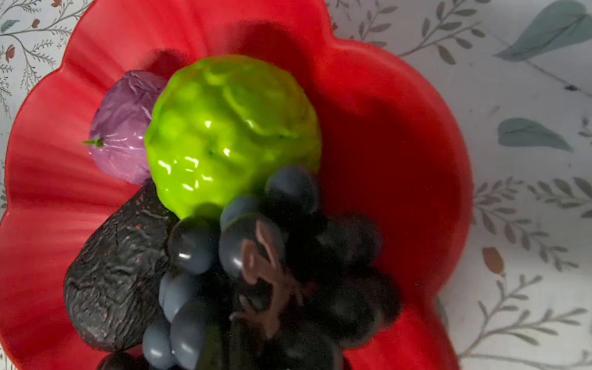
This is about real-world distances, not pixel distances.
**Question:** If I drew a straight line from pixel (591, 320) to pixel (586, 16), how long would it be?
**Answer:** about 4.1 in

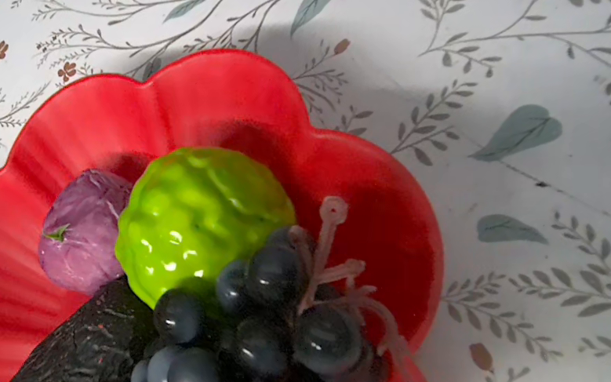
**Question:** If I drew a straight line from pixel (174, 231) to pixel (405, 187), how long would it be?
**Answer:** about 3.2 in

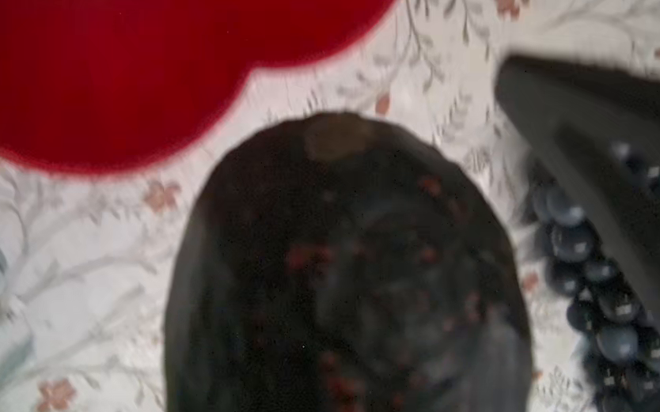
**Question:** If I drew a straight line from pixel (529, 285) to pixel (157, 186), how long would it be?
**Answer:** about 8.0 in

